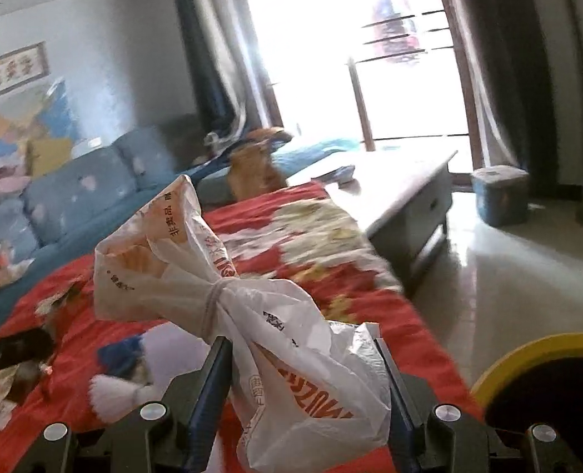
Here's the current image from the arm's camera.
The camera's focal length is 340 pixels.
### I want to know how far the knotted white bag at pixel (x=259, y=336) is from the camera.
Maybe 0.1 meters.

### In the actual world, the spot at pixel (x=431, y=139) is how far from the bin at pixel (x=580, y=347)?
~2.2 meters

